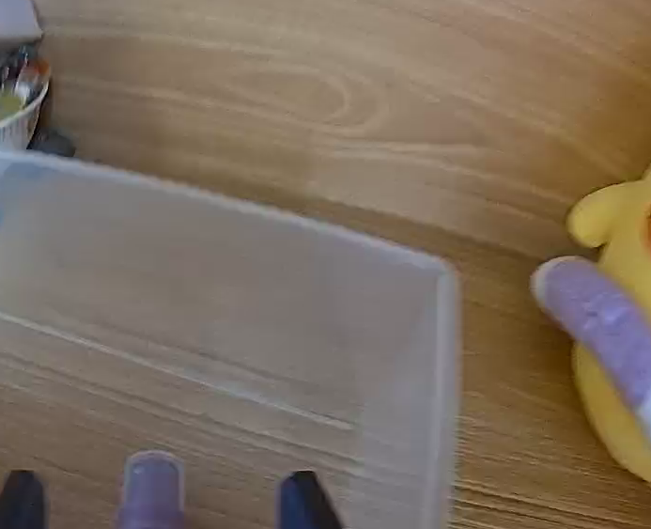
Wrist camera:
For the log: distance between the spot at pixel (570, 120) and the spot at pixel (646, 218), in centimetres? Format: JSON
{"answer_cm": 8.1}

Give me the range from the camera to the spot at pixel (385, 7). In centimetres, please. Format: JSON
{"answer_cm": 25.7}

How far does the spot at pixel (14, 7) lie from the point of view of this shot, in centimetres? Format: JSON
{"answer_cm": 24.1}

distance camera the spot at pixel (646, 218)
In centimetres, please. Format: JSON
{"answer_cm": 21.6}

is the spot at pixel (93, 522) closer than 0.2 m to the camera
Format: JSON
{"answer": true}

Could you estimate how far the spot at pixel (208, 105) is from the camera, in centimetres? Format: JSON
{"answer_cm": 29.6}

